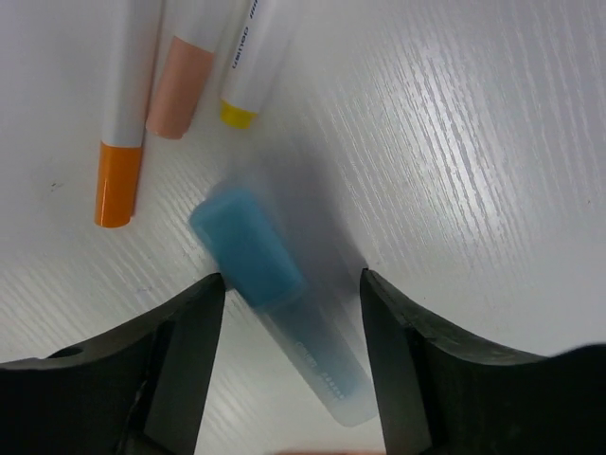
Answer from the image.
The distance between the camera and the spot at pixel (x=427, y=227) comes out to 142 mm.
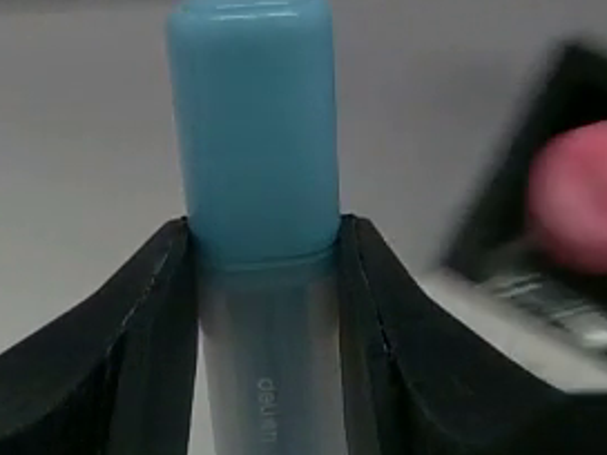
The distance between the camera and the spot at pixel (x=561, y=5) comes out to 467 mm.
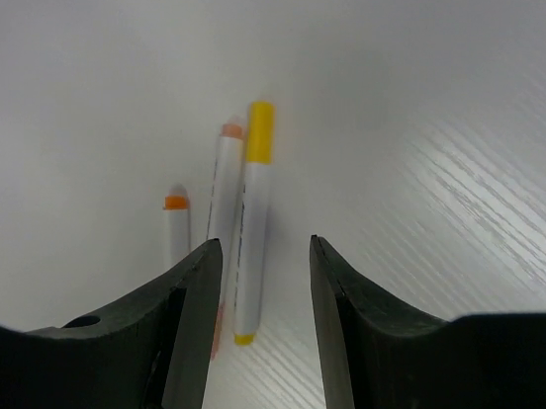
The distance between the camera and the spot at pixel (x=452, y=51) comes out to 180 mm.
